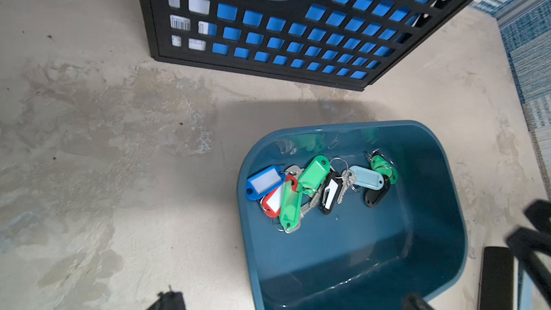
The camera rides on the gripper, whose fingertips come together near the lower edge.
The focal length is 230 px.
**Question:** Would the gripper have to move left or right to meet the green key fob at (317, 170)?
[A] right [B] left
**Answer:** [A]

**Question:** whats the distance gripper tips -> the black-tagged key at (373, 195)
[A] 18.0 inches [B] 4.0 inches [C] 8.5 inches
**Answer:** [C]

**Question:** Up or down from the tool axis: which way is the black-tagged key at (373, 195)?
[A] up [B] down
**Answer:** [B]

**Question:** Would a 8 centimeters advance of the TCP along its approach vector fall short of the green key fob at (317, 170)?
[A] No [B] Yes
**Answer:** [B]

